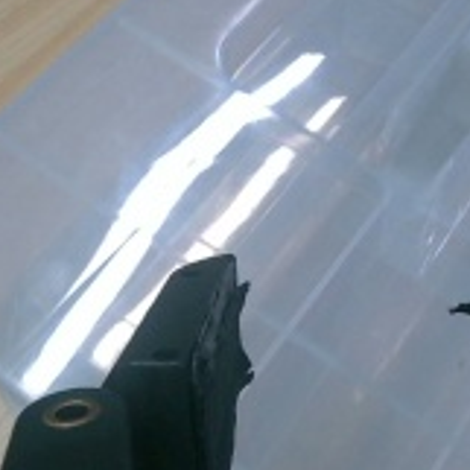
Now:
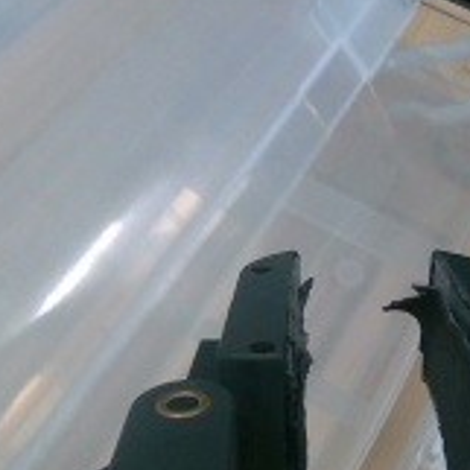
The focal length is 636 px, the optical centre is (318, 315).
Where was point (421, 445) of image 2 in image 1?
out of view
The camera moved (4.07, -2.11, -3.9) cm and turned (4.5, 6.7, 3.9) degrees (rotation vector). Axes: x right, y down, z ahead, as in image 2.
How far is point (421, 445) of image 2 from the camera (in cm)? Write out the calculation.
In image 1: out of view, so can't triangulate
Estimated depth ≈ 28.0 cm
